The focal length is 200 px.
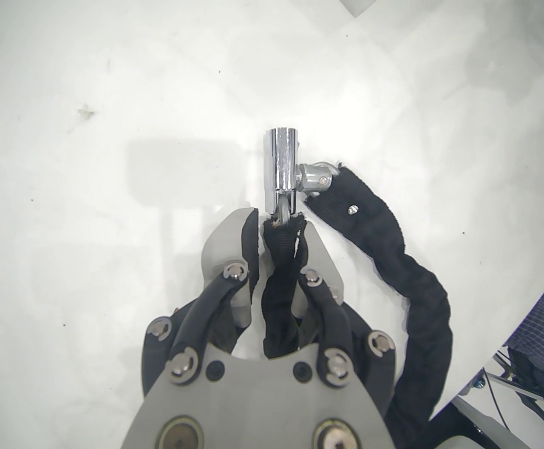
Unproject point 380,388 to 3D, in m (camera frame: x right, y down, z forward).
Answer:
(0.036, 0.048, 0.058)

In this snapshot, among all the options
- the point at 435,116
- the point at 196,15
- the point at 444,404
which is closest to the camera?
the point at 196,15

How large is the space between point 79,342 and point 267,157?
0.181 m

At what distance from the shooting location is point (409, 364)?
0.552ft

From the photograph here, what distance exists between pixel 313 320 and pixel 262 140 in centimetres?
10.5

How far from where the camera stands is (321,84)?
4.95 inches

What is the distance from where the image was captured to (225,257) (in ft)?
0.285

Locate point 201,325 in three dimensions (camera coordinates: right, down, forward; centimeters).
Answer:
(-1.9, 3.2, 6.6)

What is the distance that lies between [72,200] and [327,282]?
15.2 cm

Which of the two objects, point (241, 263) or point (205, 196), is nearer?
point (241, 263)

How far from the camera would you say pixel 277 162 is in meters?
0.116

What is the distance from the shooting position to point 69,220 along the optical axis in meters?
0.119

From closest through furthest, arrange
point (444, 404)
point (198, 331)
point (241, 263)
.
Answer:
point (198, 331)
point (241, 263)
point (444, 404)

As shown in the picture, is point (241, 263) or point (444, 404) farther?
point (444, 404)

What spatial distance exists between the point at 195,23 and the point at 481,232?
26.6 cm

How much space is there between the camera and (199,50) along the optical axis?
0.113 meters

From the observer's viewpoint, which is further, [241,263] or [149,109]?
[149,109]

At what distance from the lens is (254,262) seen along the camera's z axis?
100 millimetres

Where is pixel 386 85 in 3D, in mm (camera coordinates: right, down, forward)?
(86, -96, 131)

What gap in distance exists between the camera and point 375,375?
0.061m

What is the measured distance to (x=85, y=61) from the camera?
0.105 m

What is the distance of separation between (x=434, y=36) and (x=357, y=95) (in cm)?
8.0

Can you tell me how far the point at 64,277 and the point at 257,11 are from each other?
20.5cm
